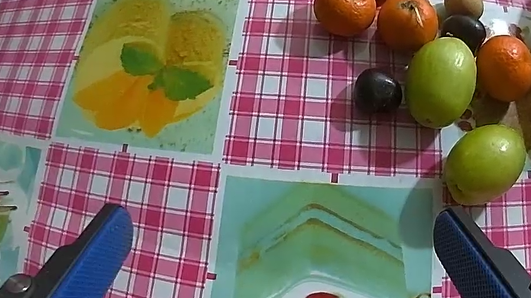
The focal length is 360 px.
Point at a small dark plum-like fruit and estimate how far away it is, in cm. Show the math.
Pixel: (377, 92)
Edges: (378, 69), (378, 112)
Span in the image = 112 - 69 = 43 px
True span ~ 2.4 cm
Depth = focal length * true span / span in the image = 360 * 2.4 / 43 = 20.1 cm
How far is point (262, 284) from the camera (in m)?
0.169
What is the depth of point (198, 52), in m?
0.224
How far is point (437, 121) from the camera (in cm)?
17.5
